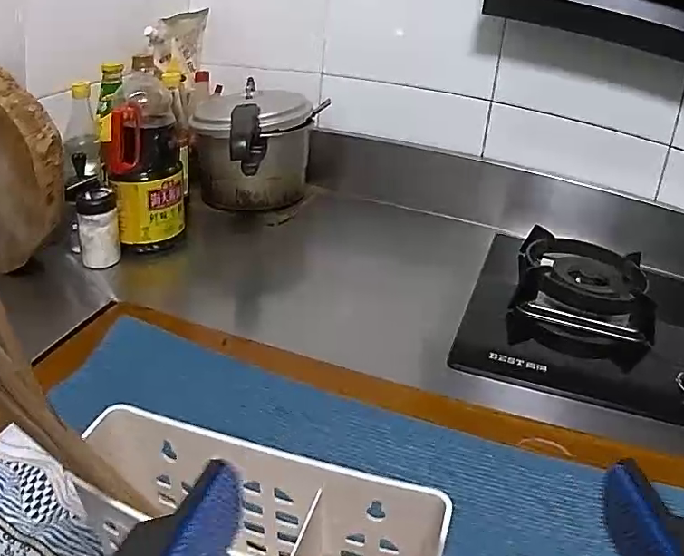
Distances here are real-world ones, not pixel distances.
The spot at (322,431) lies at a distance from the spot at (160,63) of about 84 centimeters.
As for the spot at (420,304) and the spot at (160,63), the farther away is the spot at (160,63).
Out of the spot at (636,317) and the spot at (154,485), closest to the camera is the spot at (154,485).
Straight-line distance, the spot at (154,485) to the spot at (487,449): 28 centimeters.
